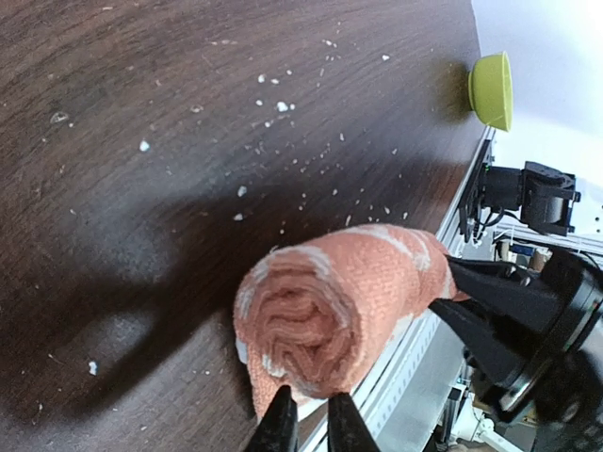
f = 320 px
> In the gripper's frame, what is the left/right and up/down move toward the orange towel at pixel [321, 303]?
Right: 2mm, up: 30mm.
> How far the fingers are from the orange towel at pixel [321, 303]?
Approx. 33mm.
